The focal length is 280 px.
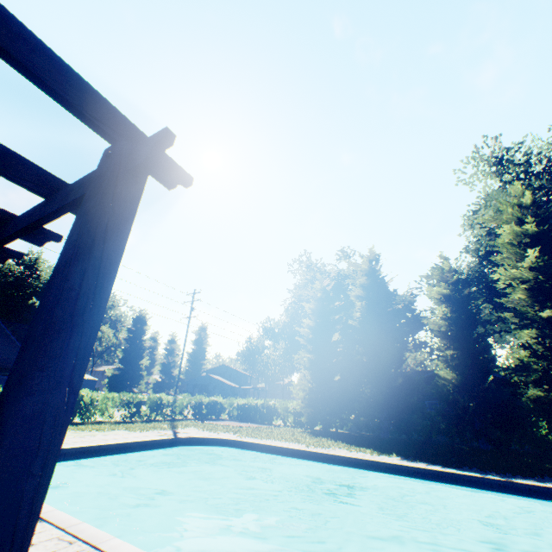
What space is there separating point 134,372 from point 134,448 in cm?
3945

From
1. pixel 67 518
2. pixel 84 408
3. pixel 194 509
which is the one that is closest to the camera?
pixel 67 518

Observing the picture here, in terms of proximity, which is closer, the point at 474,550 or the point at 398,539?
the point at 474,550

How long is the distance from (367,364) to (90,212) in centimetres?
1966

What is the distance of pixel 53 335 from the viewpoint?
0.92 metres

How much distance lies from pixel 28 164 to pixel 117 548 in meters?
4.79

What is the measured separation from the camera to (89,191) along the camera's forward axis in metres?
1.23

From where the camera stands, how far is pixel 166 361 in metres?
65.2

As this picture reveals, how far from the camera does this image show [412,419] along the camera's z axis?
56.0 feet

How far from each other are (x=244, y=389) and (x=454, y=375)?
66813 mm

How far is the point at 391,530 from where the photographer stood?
32.2 feet

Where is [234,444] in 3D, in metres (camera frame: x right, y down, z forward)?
(-2.12, 8.54, 13.98)

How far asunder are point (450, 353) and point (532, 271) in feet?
23.2

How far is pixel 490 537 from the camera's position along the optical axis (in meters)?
8.63

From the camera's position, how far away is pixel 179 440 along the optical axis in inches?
535

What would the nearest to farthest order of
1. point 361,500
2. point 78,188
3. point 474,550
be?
point 78,188 → point 474,550 → point 361,500

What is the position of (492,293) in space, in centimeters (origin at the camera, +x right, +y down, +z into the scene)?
(1946, 159, 2477)

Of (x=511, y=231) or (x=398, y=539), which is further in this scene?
(x=511, y=231)

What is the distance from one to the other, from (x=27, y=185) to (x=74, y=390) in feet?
4.56

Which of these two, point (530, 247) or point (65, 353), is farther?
point (530, 247)

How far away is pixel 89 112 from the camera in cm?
120

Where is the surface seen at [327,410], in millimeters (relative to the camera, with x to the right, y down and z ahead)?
(4018, 10501, 21609)

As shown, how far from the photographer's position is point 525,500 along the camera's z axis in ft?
28.1
